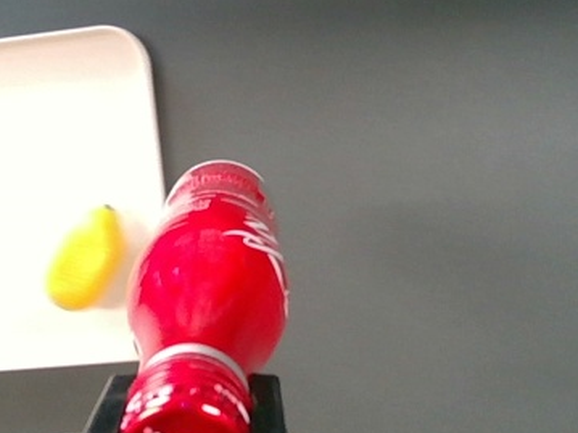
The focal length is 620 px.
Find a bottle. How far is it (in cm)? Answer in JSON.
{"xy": [210, 285], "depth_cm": 15.9}
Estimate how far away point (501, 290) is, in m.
0.481
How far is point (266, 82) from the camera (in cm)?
48.6
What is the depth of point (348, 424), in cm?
49.3
